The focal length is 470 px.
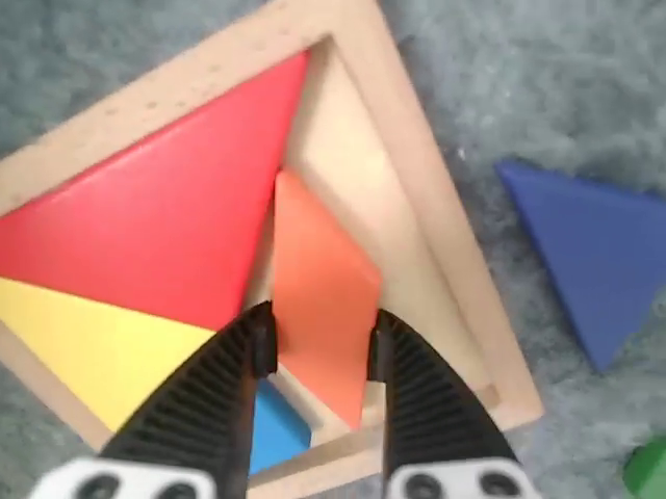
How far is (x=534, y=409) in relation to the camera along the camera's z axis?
5.43 inches

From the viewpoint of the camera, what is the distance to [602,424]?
145mm

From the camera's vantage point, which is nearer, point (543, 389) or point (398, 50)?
point (398, 50)

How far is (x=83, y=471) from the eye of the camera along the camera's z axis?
0.074 meters

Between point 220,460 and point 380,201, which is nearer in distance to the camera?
point 220,460

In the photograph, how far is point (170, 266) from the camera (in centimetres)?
11.9

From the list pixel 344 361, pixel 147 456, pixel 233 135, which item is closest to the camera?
pixel 147 456

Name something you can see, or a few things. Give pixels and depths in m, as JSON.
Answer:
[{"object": "yellow triangle", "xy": [94, 343], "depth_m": 0.132}, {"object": "wooden tray", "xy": [421, 213], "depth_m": 0.111}, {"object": "red triangle", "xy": [155, 230], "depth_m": 0.114}, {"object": "dark blue triangle", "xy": [592, 250], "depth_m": 0.112}, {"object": "grey carpet", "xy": [500, 62], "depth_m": 0.099}]

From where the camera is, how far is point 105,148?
104 millimetres

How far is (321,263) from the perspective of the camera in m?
0.117

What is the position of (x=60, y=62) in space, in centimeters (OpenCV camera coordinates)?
(-5.8, -3.9, 10.2)

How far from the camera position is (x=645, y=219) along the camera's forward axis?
107mm

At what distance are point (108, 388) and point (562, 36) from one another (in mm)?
147

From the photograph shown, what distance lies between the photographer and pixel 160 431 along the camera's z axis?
86 millimetres

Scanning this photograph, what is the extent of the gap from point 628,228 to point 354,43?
7.5 centimetres

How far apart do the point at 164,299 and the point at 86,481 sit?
0.056 metres

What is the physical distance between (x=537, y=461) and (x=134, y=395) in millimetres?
129

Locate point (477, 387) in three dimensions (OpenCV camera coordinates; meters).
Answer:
(0.044, 0.043, 0.142)
